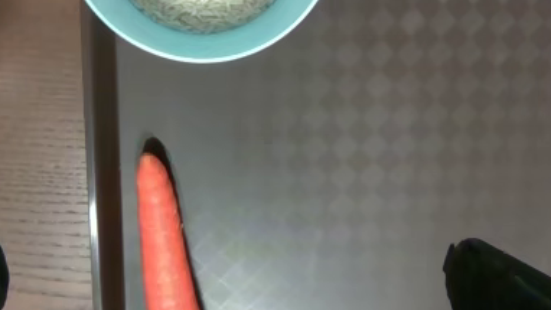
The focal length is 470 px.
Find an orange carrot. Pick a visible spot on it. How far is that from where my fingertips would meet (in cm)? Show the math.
Where the fingertips would meet: pixel (225, 264), depth ≈ 9.5 cm
Orange carrot: pixel (173, 309), depth ≈ 25.0 cm
Forward = object depth − fingertip depth = 25.0 − 9.5 = 15.5 cm
Right of the fingertips ≈ -2.9 cm
Down from the fingertips ≈ 7.9 cm
Total distance = √(forward² + right² + down²) = √(15.5² + (-2.9)² + 7.9²) = 17.6 cm
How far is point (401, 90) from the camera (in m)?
0.266
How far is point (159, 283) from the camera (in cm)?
24.9
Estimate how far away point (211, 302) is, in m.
0.277
